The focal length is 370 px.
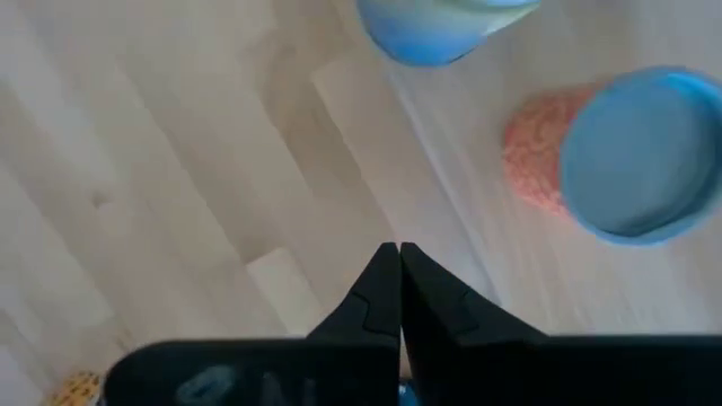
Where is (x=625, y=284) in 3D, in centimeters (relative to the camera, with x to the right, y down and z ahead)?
(14.6, 4.5, 20.0)

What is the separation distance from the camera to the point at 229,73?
1.049ft

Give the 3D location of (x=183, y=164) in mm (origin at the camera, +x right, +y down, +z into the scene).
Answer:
(-161, -35, 335)

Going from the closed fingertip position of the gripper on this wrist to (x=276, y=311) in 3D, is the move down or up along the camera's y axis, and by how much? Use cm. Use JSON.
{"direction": "down", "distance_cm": 9.0}

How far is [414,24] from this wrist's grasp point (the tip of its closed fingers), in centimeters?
7.8

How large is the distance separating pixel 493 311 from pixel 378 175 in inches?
10.77

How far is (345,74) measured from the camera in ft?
1.049

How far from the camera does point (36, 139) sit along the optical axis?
0.330m

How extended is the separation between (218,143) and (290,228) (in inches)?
3.96

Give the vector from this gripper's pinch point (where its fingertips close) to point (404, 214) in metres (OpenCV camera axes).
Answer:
(0.031, -0.007, 0.235)

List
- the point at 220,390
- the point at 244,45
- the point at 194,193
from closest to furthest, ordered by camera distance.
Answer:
the point at 220,390
the point at 244,45
the point at 194,193

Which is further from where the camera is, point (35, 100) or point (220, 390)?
point (35, 100)

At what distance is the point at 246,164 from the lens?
335mm

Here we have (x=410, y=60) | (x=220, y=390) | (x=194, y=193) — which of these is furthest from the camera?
(x=194, y=193)

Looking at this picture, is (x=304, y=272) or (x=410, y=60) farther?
(x=304, y=272)

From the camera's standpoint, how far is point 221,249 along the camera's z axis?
35.1cm

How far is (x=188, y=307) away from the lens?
1.191 feet

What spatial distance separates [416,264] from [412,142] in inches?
9.94

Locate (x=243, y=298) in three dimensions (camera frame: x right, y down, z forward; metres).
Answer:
(-0.115, 0.094, 0.361)

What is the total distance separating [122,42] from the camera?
0.315 m

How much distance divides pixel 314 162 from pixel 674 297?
26.8 centimetres

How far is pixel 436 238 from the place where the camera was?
34.9cm

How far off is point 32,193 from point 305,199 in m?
0.255

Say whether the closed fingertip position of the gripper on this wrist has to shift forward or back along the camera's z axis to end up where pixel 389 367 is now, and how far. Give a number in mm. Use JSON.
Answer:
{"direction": "back", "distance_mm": 74}

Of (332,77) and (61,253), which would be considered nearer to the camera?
(332,77)

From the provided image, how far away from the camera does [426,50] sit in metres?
0.144

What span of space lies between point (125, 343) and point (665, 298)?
450 mm
